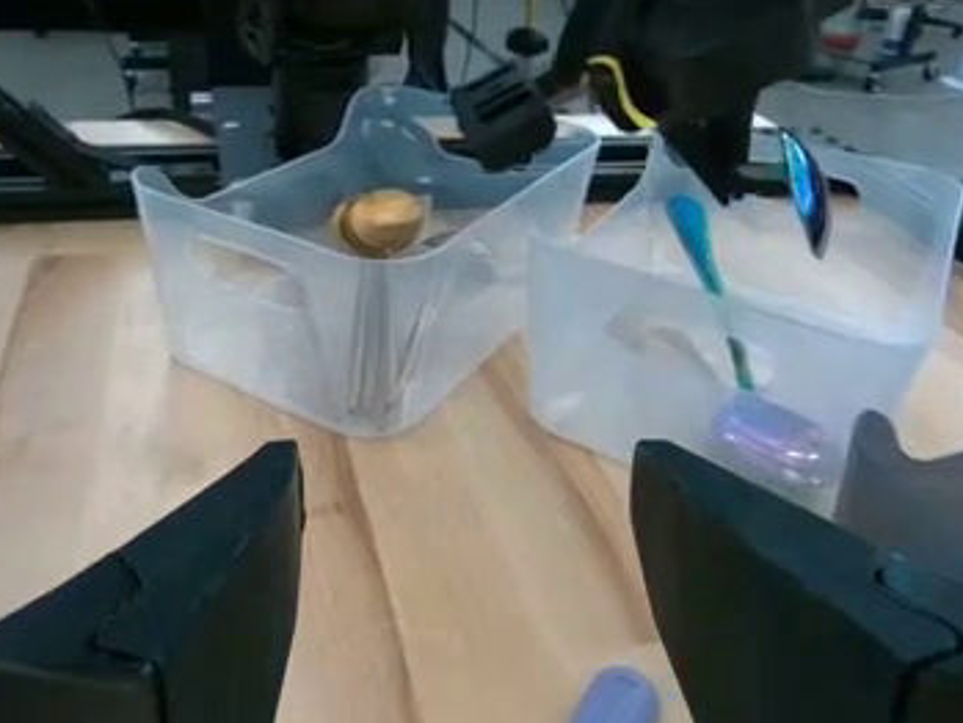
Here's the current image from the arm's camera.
(1) Is the gripper currently to the right of the purple bowl located at <768, 437>, so that it must move left? Return a boolean.
Solution: false
(2) Is the purple bowl located at <768, 437> still farther away than 40 cm along the line the tool tip is pointing? Return a boolean.
Solution: false
